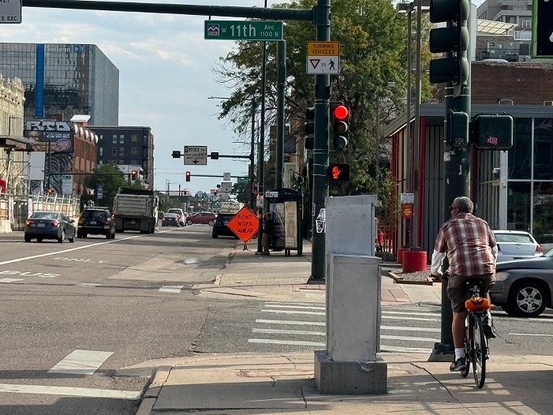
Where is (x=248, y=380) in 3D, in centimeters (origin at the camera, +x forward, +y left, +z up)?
(962, 27, -166)

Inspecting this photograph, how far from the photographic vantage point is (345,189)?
51846mm

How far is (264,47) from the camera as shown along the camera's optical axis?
47.6 meters

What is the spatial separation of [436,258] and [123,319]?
20.7 feet

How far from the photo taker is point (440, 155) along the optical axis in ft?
144

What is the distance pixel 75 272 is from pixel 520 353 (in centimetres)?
1531

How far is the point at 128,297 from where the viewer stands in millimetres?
19131

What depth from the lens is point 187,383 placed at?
9314mm

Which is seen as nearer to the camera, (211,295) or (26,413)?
(26,413)

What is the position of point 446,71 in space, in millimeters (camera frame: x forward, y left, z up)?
(11494, -1943, 1559)

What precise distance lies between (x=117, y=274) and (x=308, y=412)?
62.0 feet

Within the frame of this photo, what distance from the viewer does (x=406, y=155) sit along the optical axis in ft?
137

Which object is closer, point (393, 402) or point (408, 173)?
point (393, 402)

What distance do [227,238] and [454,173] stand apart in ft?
199

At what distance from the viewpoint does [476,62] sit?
67400 millimetres

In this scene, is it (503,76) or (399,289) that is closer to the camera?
(399,289)

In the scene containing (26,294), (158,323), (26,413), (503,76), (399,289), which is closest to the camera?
(26,413)

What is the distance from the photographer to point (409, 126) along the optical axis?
37.5 metres

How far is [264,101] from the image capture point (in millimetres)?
49278

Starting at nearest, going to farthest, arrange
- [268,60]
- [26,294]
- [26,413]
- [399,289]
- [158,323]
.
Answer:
1. [26,413]
2. [158,323]
3. [26,294]
4. [399,289]
5. [268,60]

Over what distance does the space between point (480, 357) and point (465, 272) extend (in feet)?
3.40

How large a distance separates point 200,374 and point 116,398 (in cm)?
119

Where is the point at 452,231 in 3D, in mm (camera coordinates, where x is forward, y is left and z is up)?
(10365, -1815, -248)
